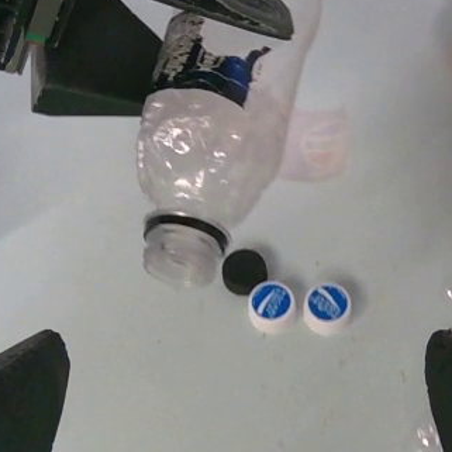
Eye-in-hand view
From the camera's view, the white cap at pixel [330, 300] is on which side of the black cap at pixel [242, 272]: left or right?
right
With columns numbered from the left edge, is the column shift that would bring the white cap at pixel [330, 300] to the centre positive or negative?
negative
